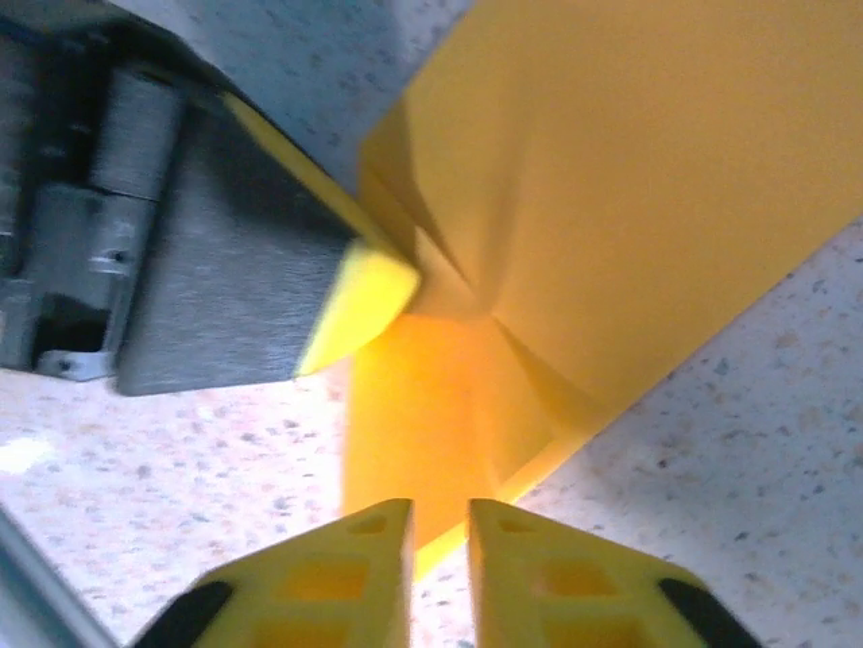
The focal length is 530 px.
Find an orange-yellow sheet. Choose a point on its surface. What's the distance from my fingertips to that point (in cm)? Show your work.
Where the fingertips would meet: at (441, 525), depth ≈ 9.3 cm
Orange-yellow sheet: at (598, 174), depth ≈ 12.6 cm
Ahead = object depth − fingertip depth = 12.6 − 9.3 = 3.3 cm
Right of the fingertips ≈ 3.8 cm
Down from the fingertips ≈ -7.2 cm
Straight-line distance = √(ahead² + right² + down²) = √(3.3² + 3.8² + (-7.2)²) = 8.8 cm
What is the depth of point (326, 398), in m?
0.156
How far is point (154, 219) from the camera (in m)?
0.093
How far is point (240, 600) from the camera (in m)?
0.061
